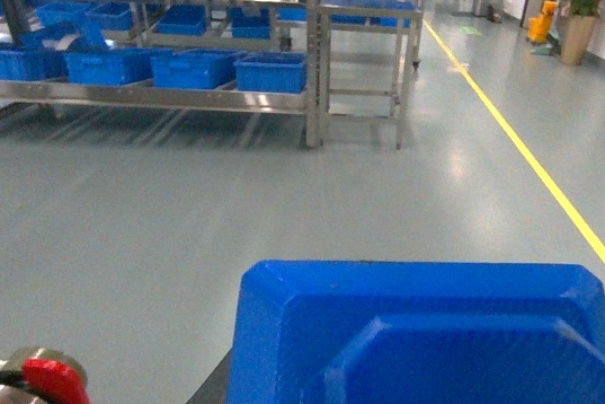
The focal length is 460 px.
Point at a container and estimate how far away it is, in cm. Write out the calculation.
Pixel: (30, 69)
Edge pixels: (25, 51), (25, 80)
Span in pixels = 80 - 51 = 29 px
True span: about 14.6 cm
Depth = focal length * true span / span in pixels = 460 * 14.6 / 29 = 231.6 cm
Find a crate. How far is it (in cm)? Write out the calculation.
Pixel: (278, 79)
Edge pixels: (236, 71), (305, 73)
Span in pixels = sqrt((305 - 236)^2 + (73 - 71)^2) = 69 px
True span: about 35.8 cm
Depth = focal length * true span / span in pixels = 460 * 35.8 / 69 = 238.7 cm
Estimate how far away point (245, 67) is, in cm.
237.0
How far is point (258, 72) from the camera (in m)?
2.385
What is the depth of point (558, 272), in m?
0.067
